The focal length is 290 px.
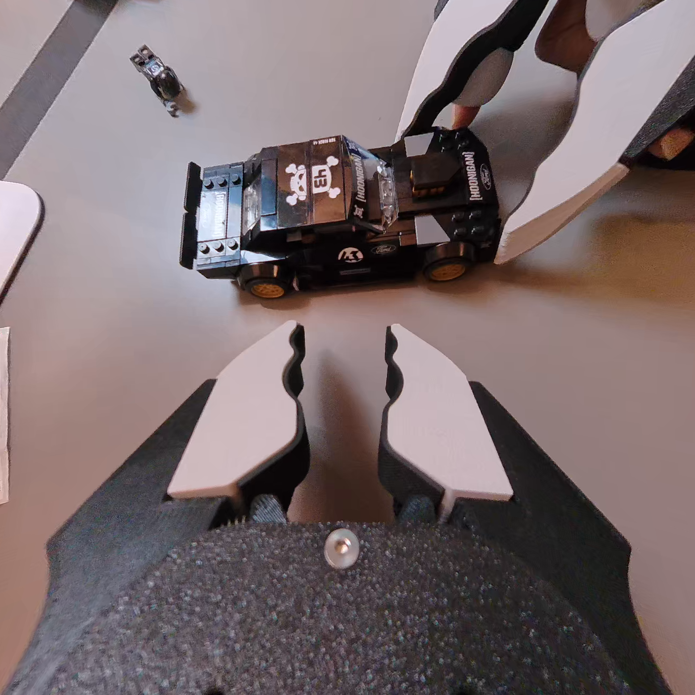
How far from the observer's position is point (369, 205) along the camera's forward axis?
0.460 feet

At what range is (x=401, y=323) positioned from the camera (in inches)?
6.35

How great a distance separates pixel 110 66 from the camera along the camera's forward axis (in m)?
0.24

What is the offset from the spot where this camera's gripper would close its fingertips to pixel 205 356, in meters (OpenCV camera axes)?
(-0.081, 0.014, 0.027)

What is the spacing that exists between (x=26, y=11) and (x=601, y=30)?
0.47 m

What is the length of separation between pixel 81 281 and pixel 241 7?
253 millimetres

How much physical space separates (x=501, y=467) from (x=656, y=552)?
0.13m

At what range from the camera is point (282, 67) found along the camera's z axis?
216mm

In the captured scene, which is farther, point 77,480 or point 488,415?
point 77,480

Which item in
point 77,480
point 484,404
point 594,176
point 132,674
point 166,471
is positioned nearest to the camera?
point 132,674

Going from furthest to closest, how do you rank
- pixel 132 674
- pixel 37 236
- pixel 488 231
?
1. pixel 37 236
2. pixel 488 231
3. pixel 132 674

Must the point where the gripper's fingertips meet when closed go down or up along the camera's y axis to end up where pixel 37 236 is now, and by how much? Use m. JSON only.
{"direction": "up", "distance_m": 0.069}

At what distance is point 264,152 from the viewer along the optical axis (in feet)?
0.49

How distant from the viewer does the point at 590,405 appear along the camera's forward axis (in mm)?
140

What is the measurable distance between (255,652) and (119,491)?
0.04m

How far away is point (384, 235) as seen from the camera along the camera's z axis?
0.465 ft

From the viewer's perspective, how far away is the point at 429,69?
139 mm

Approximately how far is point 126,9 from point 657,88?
15.46 inches

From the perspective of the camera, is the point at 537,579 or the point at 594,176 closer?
the point at 537,579

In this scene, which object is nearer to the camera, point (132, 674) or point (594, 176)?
point (132, 674)

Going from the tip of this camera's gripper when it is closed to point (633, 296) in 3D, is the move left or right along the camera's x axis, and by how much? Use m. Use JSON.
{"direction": "right", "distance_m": 0.147}

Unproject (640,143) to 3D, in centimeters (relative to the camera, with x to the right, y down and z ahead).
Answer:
(9.9, -6.9, 9.8)

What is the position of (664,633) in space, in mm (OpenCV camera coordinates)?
(127, 115, 117)

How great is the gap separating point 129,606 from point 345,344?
130mm

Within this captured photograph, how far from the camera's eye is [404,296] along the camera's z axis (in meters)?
0.16

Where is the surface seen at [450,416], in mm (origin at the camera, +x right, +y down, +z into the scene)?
(28, 19, 80)

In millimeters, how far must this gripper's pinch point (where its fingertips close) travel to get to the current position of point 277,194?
73
